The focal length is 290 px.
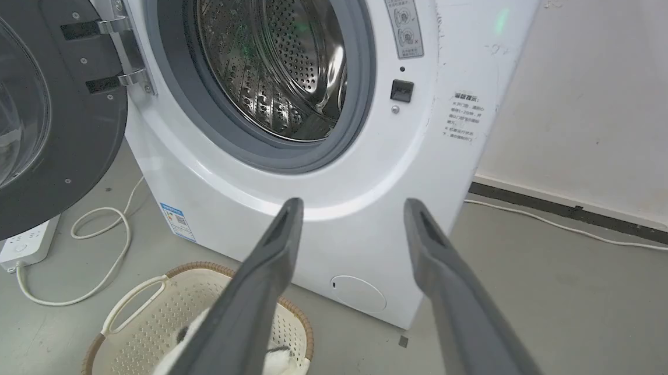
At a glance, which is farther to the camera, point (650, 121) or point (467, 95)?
point (650, 121)

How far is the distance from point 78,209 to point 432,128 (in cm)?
105.9

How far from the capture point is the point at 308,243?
515mm

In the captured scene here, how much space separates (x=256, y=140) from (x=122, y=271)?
50.5 centimetres

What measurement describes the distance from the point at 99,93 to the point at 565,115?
3.130 feet

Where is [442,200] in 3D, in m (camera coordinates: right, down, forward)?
(0.140, 0.016, 0.357)

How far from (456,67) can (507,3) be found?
0.202 feet

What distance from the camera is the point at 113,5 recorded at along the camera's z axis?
1.457 feet

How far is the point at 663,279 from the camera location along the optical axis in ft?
2.08

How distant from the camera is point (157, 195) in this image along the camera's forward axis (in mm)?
657

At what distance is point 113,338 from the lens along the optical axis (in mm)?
432

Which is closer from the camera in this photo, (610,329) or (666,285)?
(610,329)

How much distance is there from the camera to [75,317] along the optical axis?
60.2 centimetres

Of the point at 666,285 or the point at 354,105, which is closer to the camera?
the point at 354,105

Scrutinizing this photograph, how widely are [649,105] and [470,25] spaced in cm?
67.6

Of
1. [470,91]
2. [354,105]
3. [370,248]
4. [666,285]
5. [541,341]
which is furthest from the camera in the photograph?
[666,285]

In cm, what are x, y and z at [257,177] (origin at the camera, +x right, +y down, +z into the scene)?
(-13.2, -1.7, 50.8)

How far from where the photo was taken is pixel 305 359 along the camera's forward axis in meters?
0.40

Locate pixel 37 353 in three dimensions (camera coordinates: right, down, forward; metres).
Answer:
(-0.601, 0.335, 0.539)

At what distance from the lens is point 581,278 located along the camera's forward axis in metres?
0.65

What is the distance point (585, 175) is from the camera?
2.347ft

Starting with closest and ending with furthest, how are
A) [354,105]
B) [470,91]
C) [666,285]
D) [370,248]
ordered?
1. [470,91]
2. [354,105]
3. [370,248]
4. [666,285]

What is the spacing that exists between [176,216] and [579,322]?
95.8 centimetres
